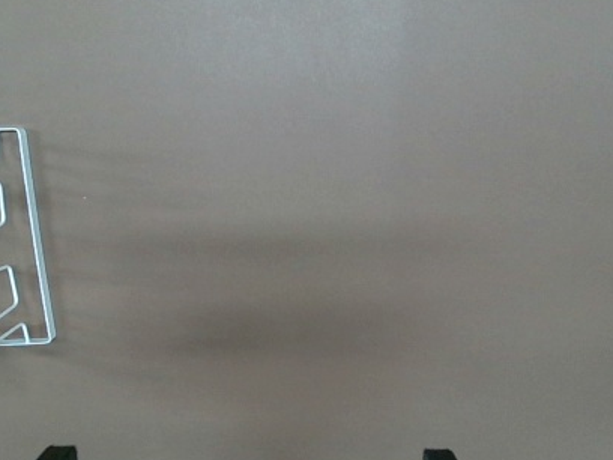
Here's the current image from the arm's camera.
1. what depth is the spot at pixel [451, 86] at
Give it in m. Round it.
0.58 m.
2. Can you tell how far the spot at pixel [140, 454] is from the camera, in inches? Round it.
26 in.
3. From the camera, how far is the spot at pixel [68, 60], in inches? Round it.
23 in.
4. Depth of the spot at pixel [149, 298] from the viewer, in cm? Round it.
63 cm.
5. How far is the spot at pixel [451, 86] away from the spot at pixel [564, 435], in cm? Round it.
41 cm.
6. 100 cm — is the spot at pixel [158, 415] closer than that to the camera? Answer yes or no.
Yes.
